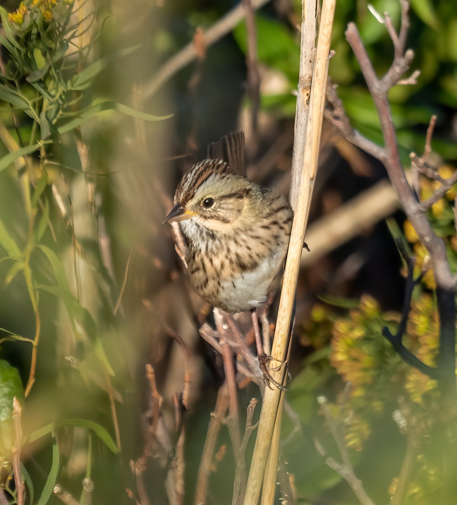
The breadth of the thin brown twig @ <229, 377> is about 0.4 cm.
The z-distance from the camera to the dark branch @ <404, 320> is 38.3 cm.
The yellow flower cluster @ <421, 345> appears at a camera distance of 40.8 cm.
